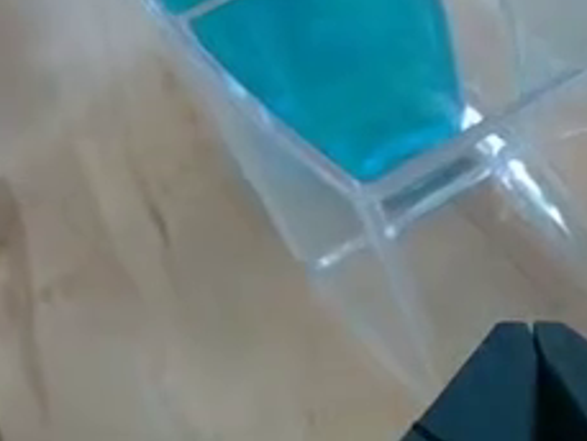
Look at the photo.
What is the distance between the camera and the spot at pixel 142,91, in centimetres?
roughly 27.4 cm
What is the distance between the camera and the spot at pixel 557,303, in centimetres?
roughly 18.0 cm
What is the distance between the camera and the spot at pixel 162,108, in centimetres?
roughly 26.6 cm
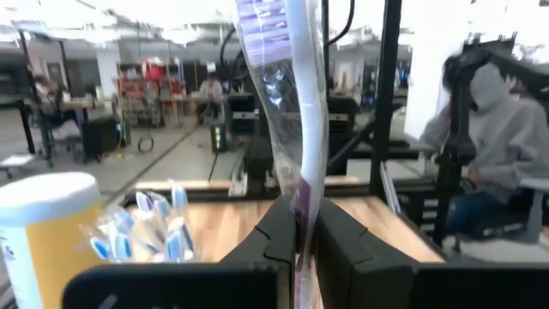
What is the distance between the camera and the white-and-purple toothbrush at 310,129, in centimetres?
roughly 8.9 cm
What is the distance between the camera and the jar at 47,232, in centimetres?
roughly 32.3 cm
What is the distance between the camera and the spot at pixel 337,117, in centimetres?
roughly 46.6 cm
